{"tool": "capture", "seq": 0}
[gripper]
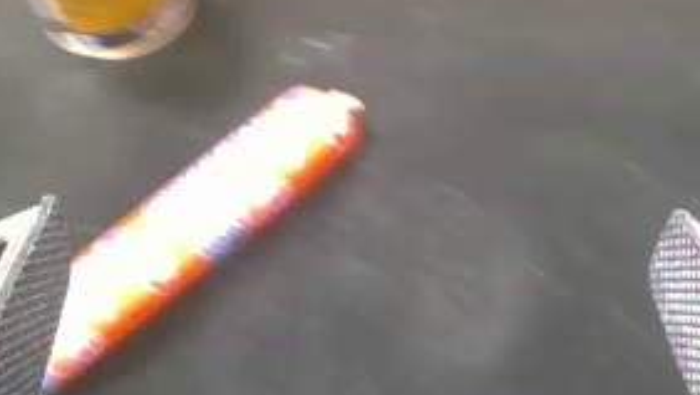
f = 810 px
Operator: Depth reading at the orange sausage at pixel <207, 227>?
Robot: 30.0 centimetres
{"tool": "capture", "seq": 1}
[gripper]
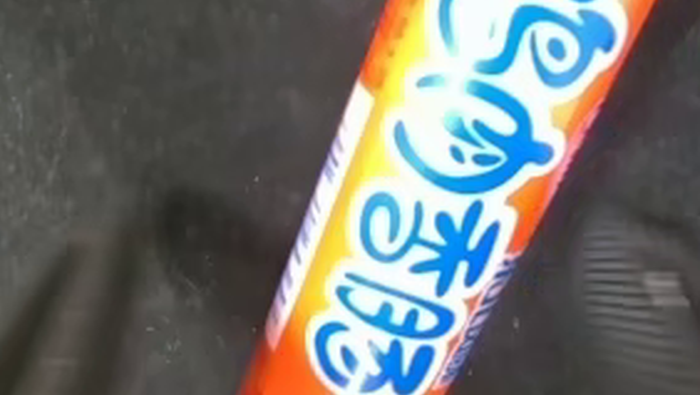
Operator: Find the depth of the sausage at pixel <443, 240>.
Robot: 10.2 centimetres
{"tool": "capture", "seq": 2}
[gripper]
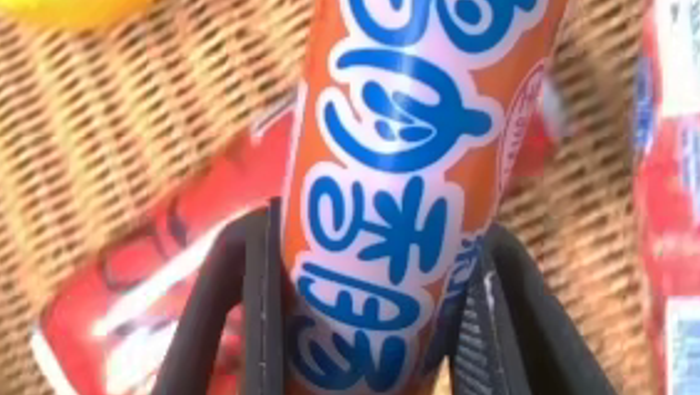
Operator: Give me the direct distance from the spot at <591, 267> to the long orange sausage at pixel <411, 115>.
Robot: 15.5 centimetres
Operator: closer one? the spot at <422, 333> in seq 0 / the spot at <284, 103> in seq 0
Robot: The spot at <422, 333> in seq 0
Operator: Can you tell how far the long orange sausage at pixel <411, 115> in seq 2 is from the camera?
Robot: 10.3 centimetres
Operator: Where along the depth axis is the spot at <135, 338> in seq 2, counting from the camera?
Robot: 19.6 centimetres
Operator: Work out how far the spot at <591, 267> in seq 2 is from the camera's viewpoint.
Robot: 24.1 centimetres
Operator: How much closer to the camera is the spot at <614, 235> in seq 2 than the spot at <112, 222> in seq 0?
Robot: 8.5 centimetres
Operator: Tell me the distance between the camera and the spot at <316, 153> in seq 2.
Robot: 11.2 centimetres
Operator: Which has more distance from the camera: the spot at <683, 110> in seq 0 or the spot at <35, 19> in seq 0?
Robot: The spot at <35, 19> in seq 0
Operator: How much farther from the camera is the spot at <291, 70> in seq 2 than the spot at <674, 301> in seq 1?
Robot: 17.1 centimetres
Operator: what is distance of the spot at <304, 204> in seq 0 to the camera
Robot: 32.6 centimetres
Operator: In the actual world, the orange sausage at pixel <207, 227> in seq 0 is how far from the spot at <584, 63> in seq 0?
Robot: 17.3 centimetres
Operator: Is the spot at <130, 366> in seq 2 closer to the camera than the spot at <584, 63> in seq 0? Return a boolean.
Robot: True
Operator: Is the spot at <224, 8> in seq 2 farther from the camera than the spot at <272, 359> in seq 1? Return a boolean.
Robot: True
